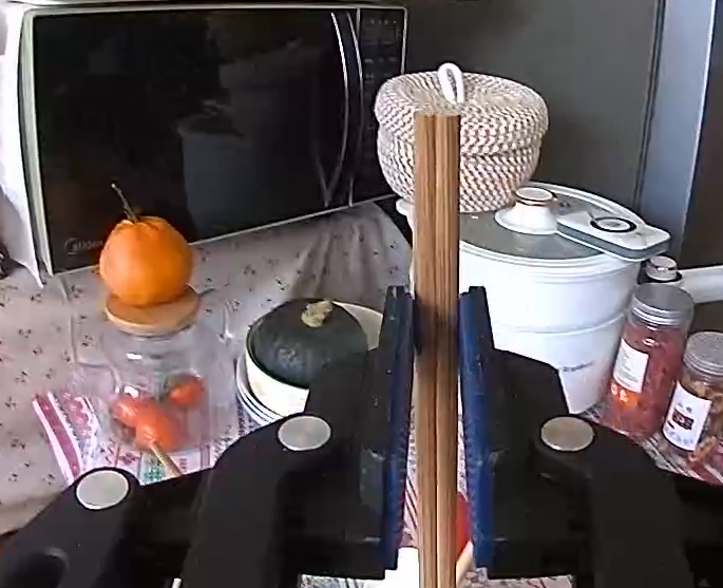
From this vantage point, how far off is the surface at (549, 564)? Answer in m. 0.073 m
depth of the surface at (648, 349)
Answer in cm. 53.6 cm
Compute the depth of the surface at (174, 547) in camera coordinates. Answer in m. 0.075 m
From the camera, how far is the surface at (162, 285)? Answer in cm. 51.8 cm
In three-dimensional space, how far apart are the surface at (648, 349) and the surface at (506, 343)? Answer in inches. 5.0 in
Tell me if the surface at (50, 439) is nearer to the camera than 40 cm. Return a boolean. false
